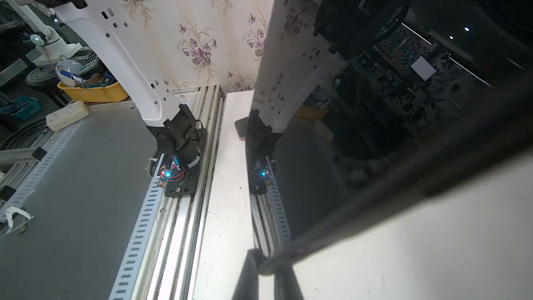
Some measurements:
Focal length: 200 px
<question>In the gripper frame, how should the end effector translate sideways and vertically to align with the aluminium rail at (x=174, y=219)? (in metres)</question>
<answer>0.193 metres to the left, 0.234 metres down.</answer>
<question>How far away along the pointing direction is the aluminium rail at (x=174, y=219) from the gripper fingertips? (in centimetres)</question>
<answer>Roughly 26.1 centimetres.</answer>
